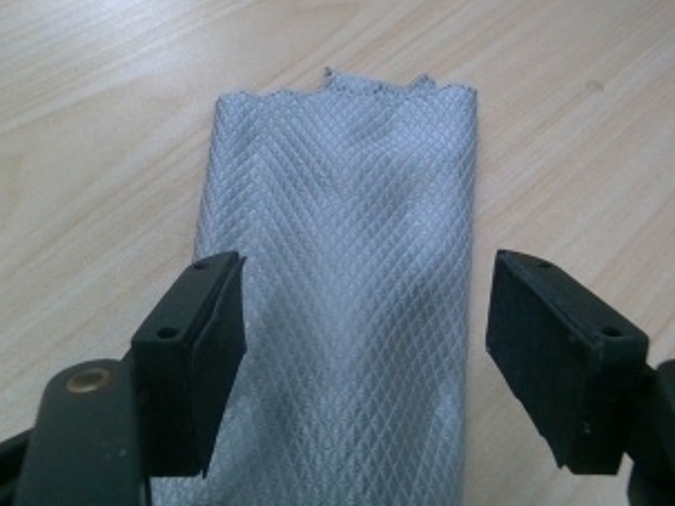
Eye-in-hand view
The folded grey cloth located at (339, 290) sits 0.121 meters from the camera.
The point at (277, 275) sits 0.124 meters from the camera.
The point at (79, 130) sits 0.155 meters from the camera.
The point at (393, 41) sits 0.182 meters from the camera.
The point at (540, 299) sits 0.079 meters from the camera.
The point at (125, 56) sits 0.171 meters from the camera.
